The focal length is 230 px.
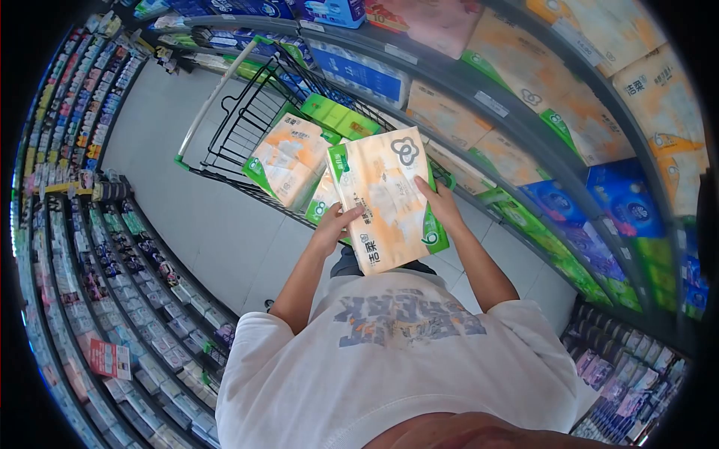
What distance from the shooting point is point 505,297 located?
1.210ft

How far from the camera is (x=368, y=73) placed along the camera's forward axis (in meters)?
0.701

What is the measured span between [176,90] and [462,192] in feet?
8.301

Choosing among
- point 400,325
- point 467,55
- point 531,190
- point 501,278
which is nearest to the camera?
point 400,325

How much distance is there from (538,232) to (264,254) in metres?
1.791

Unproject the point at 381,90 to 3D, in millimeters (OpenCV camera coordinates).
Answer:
(64, -531, 779)

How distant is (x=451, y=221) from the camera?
16.78 inches

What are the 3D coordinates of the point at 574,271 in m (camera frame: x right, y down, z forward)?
(1.441, 0.302, 1.066)

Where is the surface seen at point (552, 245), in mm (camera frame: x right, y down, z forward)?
(1114, 111, 1032)

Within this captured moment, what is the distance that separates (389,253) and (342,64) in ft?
2.394

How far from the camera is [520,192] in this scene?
86.0cm

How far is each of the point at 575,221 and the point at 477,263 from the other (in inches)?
26.76

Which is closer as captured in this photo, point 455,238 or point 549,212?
point 455,238

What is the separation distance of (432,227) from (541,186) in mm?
606

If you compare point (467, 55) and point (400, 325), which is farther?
point (467, 55)

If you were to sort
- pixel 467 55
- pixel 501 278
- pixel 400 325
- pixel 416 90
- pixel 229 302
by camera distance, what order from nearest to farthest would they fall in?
1. pixel 400 325
2. pixel 501 278
3. pixel 467 55
4. pixel 416 90
5. pixel 229 302

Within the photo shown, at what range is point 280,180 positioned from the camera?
0.687 metres

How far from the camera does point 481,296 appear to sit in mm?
404

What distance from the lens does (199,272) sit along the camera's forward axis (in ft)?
5.200

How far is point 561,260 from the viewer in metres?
1.092

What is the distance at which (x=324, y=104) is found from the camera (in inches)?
29.54

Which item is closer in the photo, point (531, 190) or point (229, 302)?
point (531, 190)

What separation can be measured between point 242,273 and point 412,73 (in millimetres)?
1668
